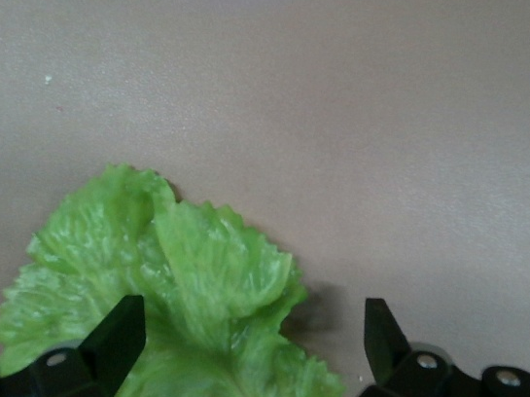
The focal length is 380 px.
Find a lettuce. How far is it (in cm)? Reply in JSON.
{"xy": [220, 289], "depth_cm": 14.1}
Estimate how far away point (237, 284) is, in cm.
14.1
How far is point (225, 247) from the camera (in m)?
0.138
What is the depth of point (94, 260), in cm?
14.3
